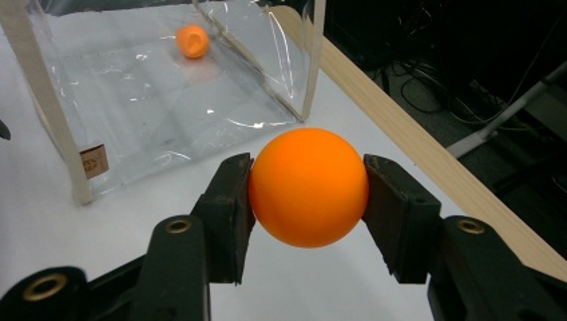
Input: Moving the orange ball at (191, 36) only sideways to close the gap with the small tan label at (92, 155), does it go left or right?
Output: left
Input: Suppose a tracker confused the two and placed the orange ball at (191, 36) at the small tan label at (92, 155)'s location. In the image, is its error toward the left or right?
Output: left
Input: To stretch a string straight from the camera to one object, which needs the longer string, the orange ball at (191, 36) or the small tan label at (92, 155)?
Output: the orange ball
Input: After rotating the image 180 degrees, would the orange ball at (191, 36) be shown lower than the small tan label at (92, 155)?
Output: yes
